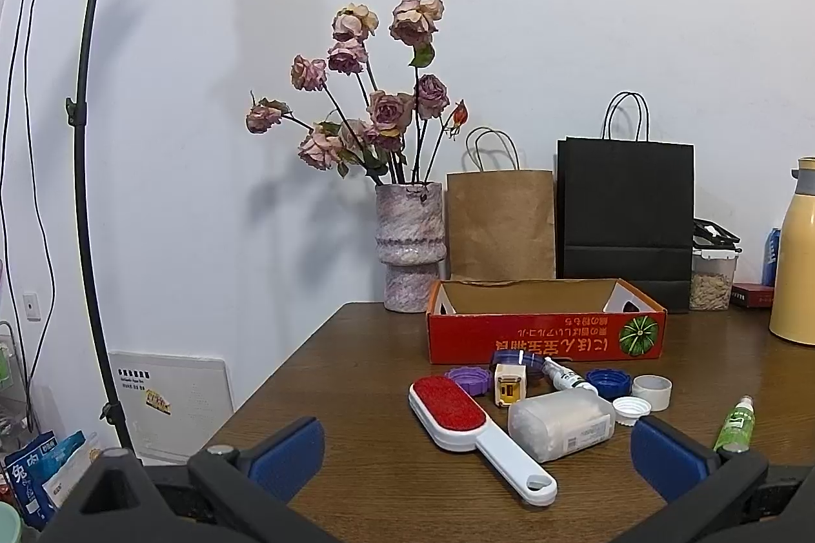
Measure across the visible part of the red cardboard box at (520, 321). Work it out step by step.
Physical span ≈ 32.1 cm
Edges: (428, 323), (665, 319)
Span in pixels = √((665 - 428)² + (323 - 319)²) = 237 px
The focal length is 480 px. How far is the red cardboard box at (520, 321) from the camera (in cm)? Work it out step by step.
Distance from the camera = focal length · physical span / span in pixels = 480 · 32.1 / 237 = 65.0 cm
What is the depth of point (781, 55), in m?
0.83
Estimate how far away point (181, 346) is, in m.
1.04
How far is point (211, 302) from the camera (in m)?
1.01
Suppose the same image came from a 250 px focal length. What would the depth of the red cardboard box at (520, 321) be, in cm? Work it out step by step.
Distance from the camera = focal length · physical span / span in pixels = 250 · 32.1 / 237 = 33.9 cm
